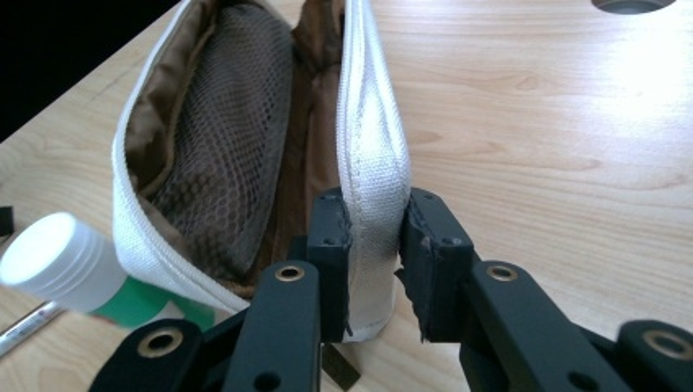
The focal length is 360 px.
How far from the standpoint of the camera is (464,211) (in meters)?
0.185

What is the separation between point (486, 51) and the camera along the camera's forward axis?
259 mm

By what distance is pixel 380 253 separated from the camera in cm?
9.5

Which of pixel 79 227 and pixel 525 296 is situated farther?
pixel 79 227

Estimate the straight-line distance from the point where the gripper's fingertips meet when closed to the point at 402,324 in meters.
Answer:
0.072

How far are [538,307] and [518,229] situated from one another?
0.398 feet

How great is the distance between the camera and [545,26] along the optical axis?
25.7 centimetres

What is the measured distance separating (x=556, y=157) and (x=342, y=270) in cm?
16.4

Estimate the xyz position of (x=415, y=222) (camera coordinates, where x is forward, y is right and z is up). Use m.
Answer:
(0.085, 0.017, -0.007)

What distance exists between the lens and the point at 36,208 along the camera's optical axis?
11.86 inches

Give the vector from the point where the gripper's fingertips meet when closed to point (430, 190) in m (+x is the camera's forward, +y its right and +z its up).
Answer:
(0.087, 0.039, 0.010)

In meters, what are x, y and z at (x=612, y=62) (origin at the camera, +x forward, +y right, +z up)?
(0.218, 0.165, 0.082)

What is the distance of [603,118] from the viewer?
0.195m

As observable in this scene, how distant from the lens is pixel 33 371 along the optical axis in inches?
7.93

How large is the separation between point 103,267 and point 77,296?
0.011 metres

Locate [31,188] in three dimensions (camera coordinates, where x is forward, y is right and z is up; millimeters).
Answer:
(323, -287, 6)

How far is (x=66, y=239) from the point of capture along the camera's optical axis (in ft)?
0.361

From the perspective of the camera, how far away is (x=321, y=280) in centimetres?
7.5

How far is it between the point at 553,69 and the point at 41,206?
0.411 meters

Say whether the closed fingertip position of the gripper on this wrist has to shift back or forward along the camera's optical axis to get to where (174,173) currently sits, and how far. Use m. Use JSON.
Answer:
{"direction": "forward", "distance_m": 0.029}

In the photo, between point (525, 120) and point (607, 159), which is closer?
point (607, 159)

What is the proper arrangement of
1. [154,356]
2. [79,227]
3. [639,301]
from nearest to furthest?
[154,356] → [79,227] → [639,301]

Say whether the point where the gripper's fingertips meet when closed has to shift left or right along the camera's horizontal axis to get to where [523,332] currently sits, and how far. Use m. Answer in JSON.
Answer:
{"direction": "right", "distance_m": 0.019}

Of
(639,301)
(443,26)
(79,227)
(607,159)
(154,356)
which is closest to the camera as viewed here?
(154,356)

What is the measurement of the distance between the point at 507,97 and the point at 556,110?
3.0 cm

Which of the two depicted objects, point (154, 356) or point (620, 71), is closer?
point (154, 356)

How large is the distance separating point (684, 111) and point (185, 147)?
247mm
